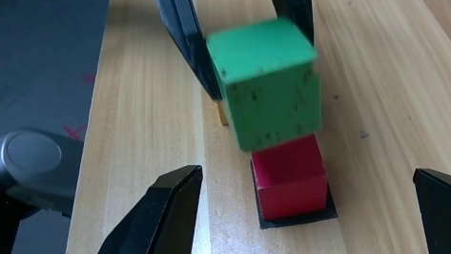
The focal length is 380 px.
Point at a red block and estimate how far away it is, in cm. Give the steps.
Position in the image: (289, 172)
Opposite edges: (256, 185), (324, 170)
Apparent size = √((324 − 256)² + (185 − 170)²) = 70 px
Real size ≈ 3.9 cm
Depth = focal length × real size ÷ apparent size = 380 × 3.9 ÷ 70 = 21.2 cm
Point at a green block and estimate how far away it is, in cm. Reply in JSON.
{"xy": [268, 80], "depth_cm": 15.6}
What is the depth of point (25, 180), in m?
0.402
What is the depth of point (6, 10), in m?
1.830
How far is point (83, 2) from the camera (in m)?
1.809
